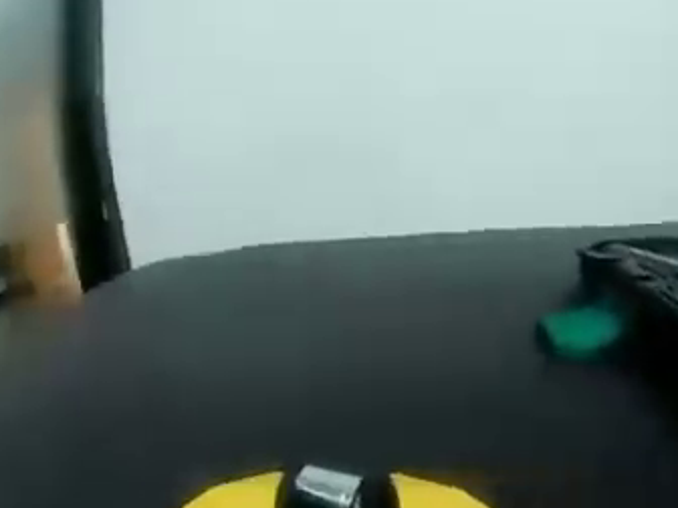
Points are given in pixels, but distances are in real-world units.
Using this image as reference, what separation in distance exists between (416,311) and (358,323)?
3.6 centimetres

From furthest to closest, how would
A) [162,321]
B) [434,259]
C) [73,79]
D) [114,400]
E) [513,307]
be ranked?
[73,79] → [434,259] → [162,321] → [513,307] → [114,400]

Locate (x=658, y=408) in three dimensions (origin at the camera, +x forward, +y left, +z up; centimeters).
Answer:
(12.2, -12.2, -5.6)

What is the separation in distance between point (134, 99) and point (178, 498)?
20.67 inches

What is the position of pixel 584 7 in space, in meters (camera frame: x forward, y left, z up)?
(0.399, -0.296, 0.311)

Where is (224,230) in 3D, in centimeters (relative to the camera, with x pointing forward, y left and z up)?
(52.4, 14.2, 3.0)

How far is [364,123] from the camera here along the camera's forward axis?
0.474 m

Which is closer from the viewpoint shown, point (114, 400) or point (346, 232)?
point (114, 400)

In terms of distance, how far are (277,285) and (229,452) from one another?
21.3cm

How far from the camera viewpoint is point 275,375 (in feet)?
0.640

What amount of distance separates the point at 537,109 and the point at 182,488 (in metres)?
0.496

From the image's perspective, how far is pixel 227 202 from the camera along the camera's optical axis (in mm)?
516

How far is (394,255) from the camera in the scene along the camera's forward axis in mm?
400

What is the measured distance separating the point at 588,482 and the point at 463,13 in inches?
19.05

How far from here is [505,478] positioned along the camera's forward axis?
11.0cm

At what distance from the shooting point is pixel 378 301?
27.8 centimetres

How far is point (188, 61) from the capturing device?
478mm

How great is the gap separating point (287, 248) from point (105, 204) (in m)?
0.263

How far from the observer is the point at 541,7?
409 mm

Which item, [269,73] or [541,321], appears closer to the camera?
[541,321]

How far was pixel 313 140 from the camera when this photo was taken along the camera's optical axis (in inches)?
19.11

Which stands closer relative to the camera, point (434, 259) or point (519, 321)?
point (519, 321)

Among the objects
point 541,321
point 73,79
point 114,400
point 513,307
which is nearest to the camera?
point 114,400
